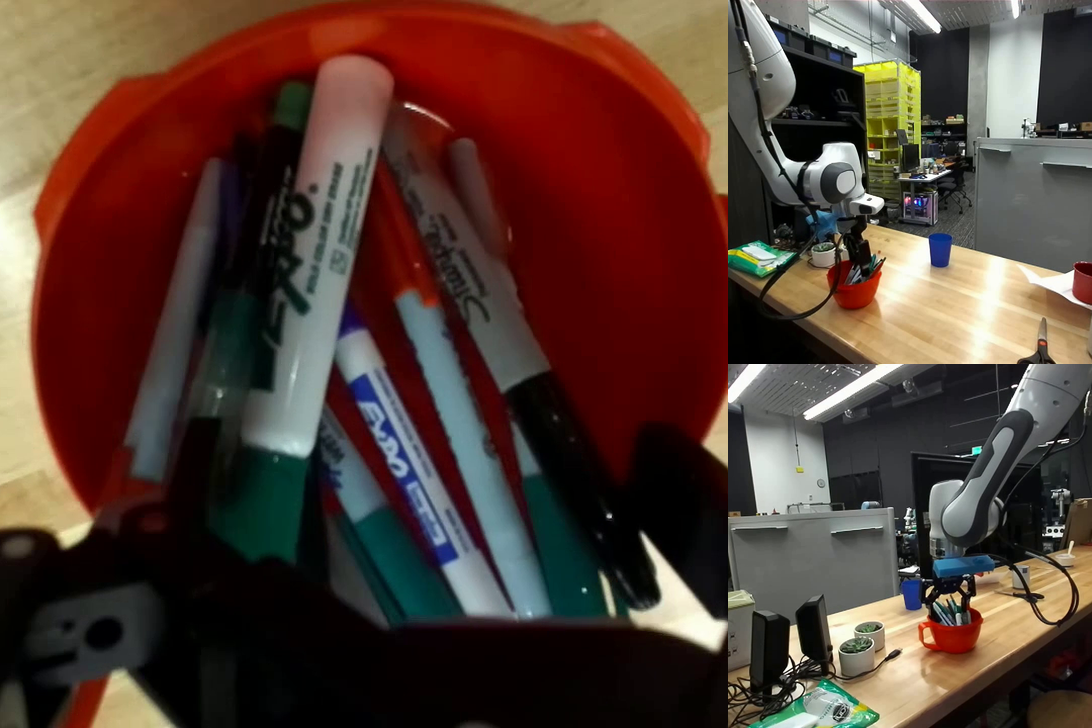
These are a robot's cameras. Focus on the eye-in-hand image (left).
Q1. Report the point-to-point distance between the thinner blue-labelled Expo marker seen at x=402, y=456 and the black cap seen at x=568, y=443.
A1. 0.037 m

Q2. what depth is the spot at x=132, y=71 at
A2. 0.188 m

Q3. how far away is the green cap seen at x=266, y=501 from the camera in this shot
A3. 0.149 m

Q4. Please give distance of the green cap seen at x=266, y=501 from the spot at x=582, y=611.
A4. 0.069 m

